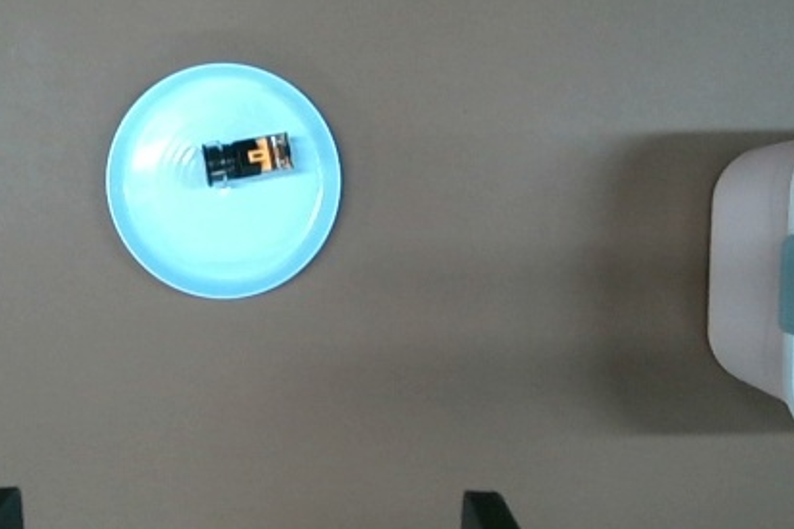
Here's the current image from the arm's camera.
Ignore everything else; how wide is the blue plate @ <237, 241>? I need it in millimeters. 186
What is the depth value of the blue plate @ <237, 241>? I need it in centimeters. 61
